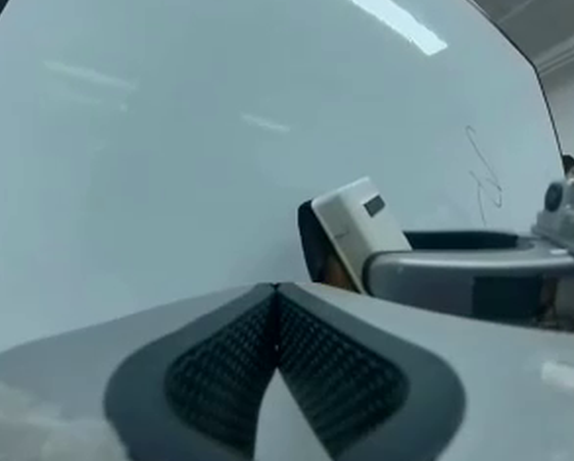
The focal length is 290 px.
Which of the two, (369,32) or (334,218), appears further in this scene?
(369,32)

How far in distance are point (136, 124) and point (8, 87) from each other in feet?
0.268

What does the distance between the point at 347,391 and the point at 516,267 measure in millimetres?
82

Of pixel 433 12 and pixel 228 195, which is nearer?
pixel 228 195

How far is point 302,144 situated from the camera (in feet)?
0.707

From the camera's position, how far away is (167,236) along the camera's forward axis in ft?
0.543

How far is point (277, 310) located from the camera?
0.373ft

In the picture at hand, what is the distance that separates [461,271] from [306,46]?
0.701 feet

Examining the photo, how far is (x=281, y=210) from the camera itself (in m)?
0.204

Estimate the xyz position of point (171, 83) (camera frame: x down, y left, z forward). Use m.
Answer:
(-0.092, 0.076, 0.165)

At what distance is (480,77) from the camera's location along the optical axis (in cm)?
42.0

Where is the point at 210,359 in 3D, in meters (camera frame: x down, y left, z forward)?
(0.036, 0.020, 0.081)

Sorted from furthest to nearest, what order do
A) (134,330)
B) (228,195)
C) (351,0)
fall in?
(351,0)
(228,195)
(134,330)

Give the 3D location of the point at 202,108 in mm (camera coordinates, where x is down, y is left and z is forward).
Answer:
(-78, 56, 177)

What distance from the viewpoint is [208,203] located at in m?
0.178

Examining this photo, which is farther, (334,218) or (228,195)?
(228,195)

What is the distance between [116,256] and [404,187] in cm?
24.2

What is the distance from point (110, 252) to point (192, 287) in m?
0.050

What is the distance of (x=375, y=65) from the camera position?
0.884ft

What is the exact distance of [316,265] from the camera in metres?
0.160

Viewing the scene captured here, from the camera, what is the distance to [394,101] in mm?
280

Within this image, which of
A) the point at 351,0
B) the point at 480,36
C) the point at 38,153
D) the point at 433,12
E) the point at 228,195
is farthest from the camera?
the point at 480,36

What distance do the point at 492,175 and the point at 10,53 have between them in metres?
0.542
